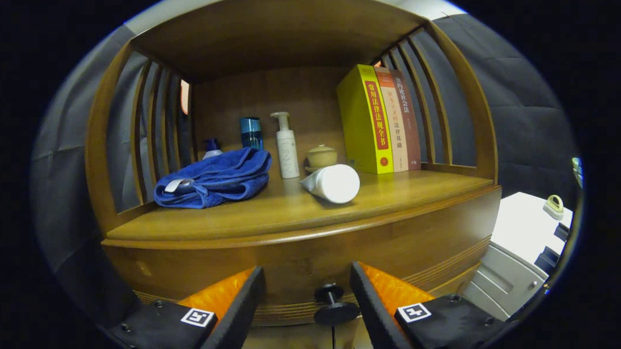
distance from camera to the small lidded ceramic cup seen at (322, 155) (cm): 42.6
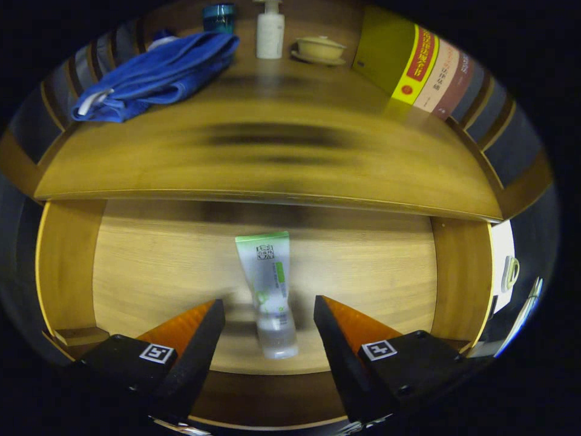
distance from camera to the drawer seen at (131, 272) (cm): 16.8
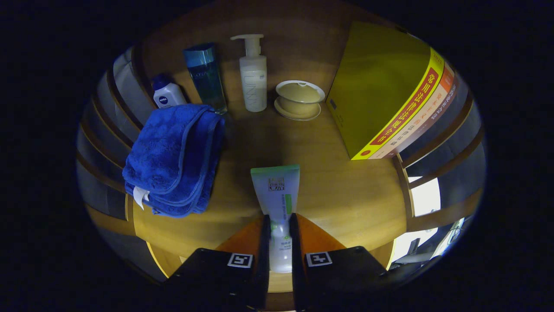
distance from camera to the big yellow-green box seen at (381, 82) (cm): 11.1
